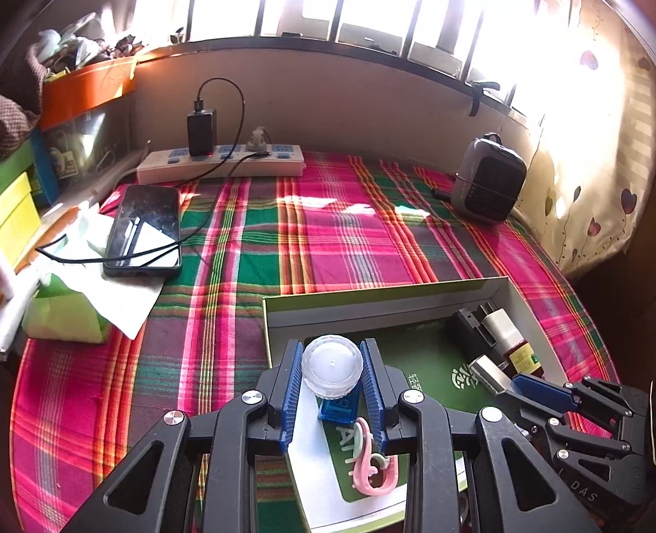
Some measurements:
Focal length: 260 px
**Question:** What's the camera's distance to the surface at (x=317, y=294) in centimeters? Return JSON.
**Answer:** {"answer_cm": 17.1}

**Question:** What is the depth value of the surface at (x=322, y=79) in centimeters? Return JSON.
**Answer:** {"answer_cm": 39.0}

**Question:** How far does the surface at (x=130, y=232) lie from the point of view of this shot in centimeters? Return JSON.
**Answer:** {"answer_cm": 19.5}

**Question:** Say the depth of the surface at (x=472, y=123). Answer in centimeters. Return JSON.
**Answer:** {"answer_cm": 44.9}

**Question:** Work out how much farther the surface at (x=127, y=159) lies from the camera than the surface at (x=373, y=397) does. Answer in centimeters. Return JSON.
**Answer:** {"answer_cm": 29.0}

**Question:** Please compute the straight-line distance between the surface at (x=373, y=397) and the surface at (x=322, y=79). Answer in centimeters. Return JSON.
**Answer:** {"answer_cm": 49.6}

